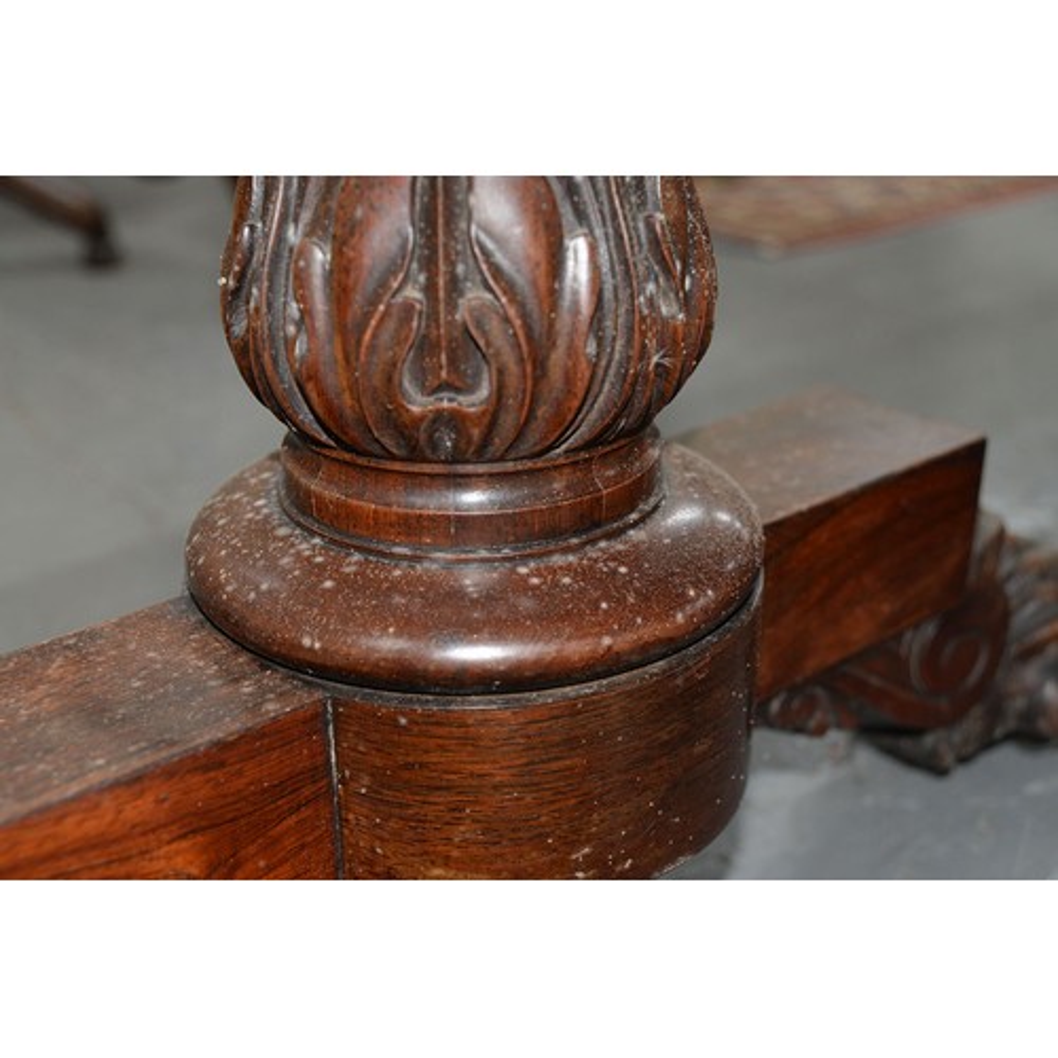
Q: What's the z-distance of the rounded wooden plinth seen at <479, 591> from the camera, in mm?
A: Approx. 674 mm.
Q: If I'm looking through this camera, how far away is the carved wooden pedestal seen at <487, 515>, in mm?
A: Approx. 680 mm.
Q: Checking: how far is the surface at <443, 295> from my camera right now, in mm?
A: Approx. 642 mm.
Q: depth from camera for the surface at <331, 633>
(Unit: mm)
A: Approx. 670 mm.
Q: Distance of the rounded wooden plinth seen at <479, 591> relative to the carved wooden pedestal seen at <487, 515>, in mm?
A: Approx. 22 mm.
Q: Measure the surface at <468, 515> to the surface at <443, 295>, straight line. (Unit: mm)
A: Approx. 69 mm.
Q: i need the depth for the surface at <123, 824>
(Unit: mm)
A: Approx. 654 mm.
